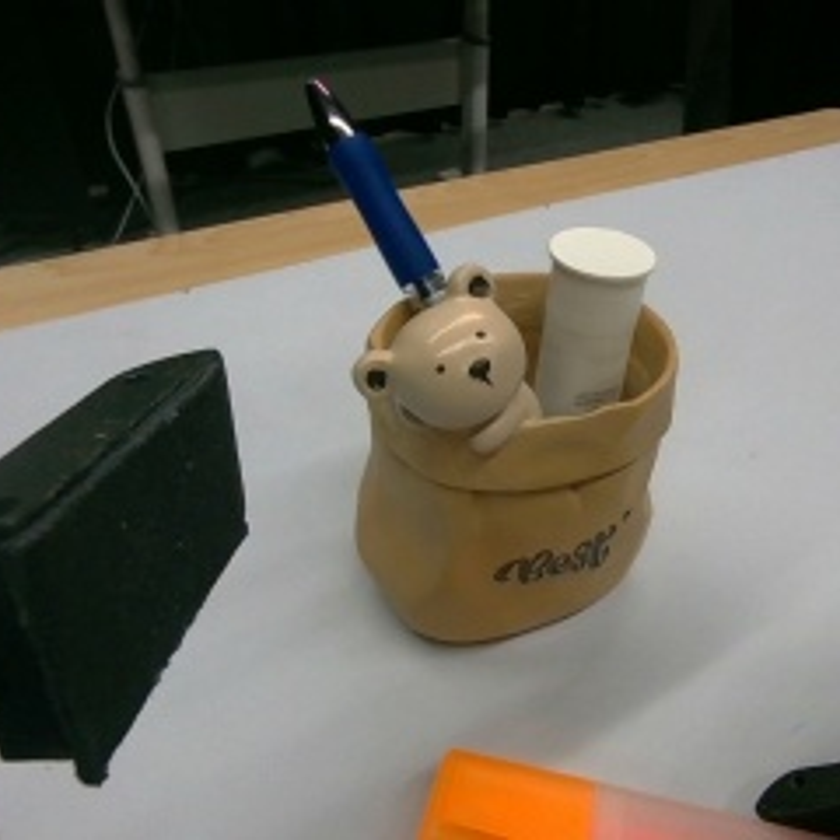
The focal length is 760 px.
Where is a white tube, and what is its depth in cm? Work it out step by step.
Position in the image: (593, 323)
Opposite edges: (542, 317), (636, 328)
Size in pixels = √((636 − 542)² + (328 − 317)²) = 95 px
Physical size ≈ 2.4 cm
Depth = focal length × physical size ÷ size in pixels = 760 × 2.4 ÷ 95 = 19.2 cm
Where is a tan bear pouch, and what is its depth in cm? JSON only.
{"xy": [516, 544], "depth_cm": 18.5}
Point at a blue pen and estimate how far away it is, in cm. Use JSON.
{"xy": [365, 183], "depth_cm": 18.6}
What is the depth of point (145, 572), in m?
0.074
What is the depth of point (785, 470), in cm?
27.7
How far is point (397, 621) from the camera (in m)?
0.218
